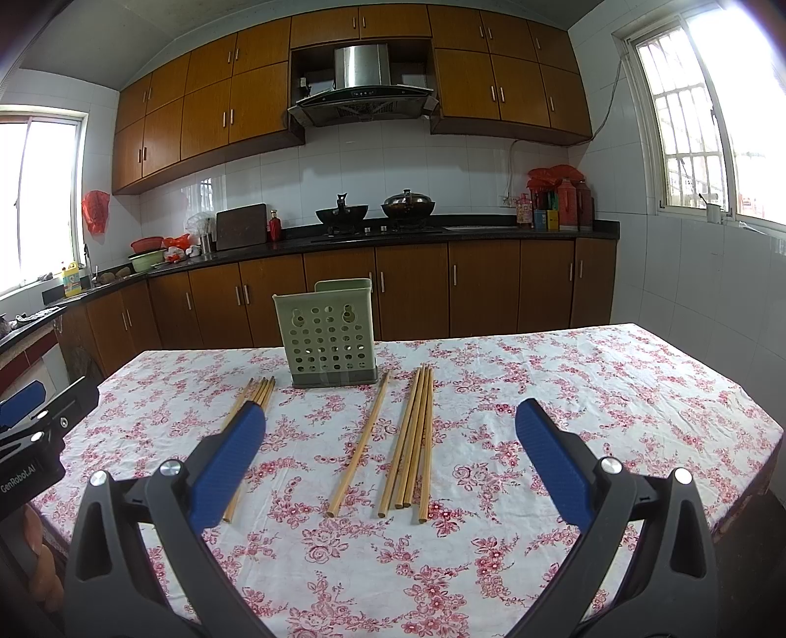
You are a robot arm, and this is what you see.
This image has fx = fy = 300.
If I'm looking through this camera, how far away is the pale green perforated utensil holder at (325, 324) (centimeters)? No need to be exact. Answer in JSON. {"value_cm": 39}
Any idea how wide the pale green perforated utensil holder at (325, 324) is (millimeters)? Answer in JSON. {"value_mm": 125}
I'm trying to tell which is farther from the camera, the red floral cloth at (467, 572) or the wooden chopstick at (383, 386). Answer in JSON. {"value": "wooden chopstick"}
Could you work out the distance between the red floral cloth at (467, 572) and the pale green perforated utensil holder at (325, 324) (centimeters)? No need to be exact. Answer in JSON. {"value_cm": 33}
